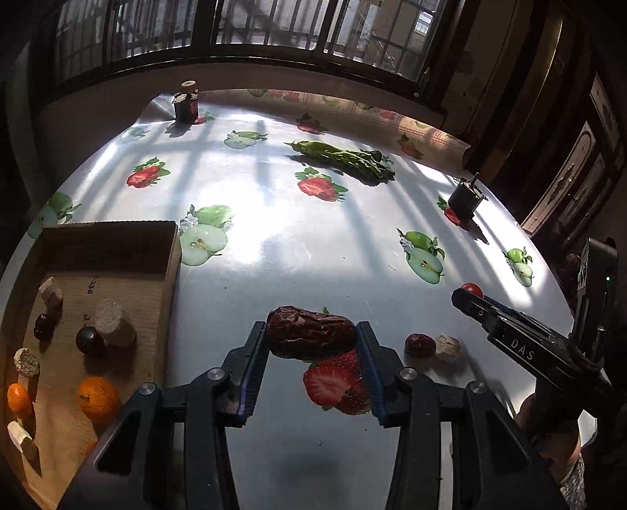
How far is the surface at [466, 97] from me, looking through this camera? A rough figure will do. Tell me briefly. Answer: Its depth is about 93 cm.
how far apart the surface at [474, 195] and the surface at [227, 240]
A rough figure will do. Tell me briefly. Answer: Close to 42 cm.
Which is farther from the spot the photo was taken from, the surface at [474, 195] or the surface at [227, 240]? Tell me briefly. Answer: The more distant is the surface at [474, 195].
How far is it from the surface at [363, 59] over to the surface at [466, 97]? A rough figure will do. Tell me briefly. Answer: Straight line: 64 cm.
